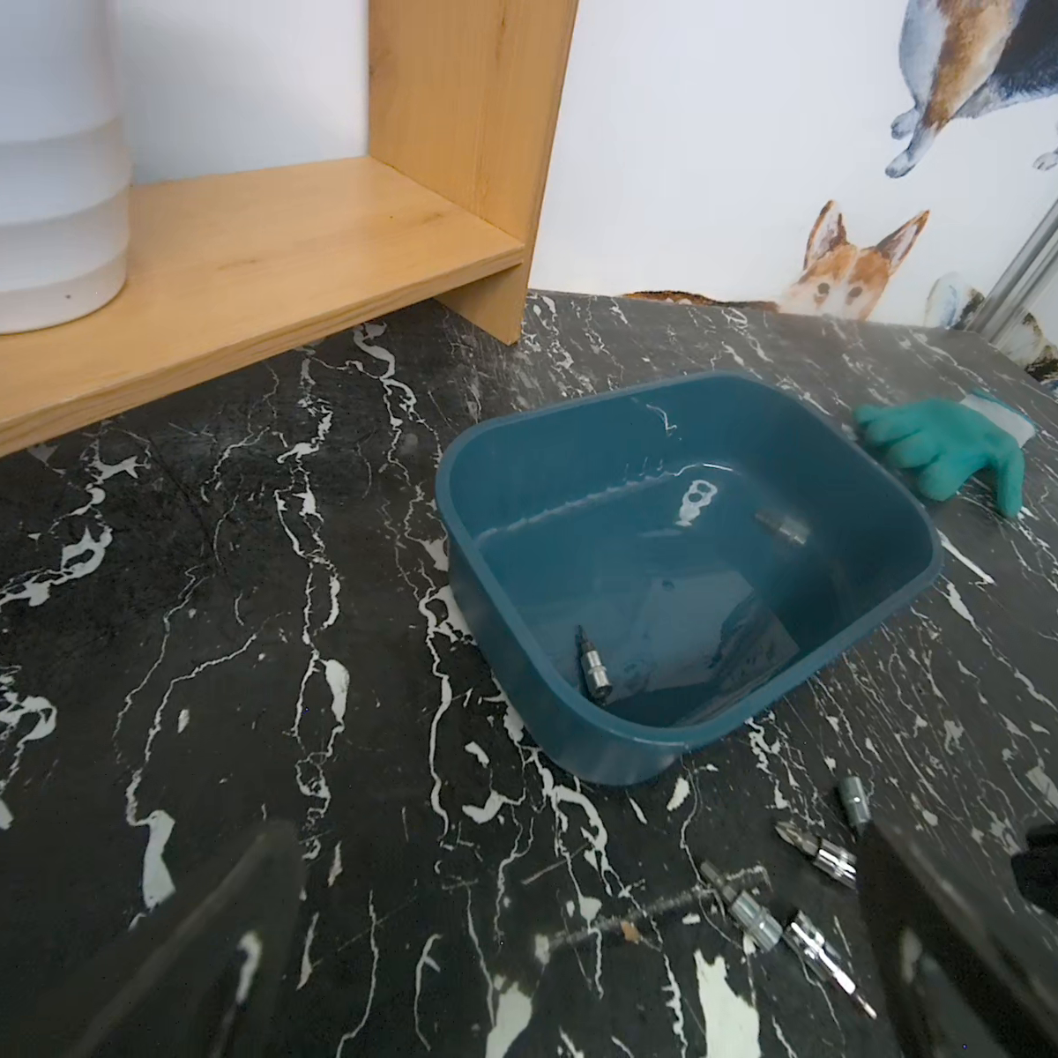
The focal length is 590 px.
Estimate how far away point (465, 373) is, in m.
0.413
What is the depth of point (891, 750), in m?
0.289
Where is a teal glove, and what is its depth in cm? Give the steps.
Location: (934, 438)
Edge pixels: (860, 432), (1023, 469)
Apparent size = √((1023 - 860)² + (469 - 432)²) = 167 px
Physical size ≈ 13.5 cm
Depth = focal length · physical size / apparent size = 590 · 13.5 / 167 = 47.7 cm
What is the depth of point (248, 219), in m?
0.333
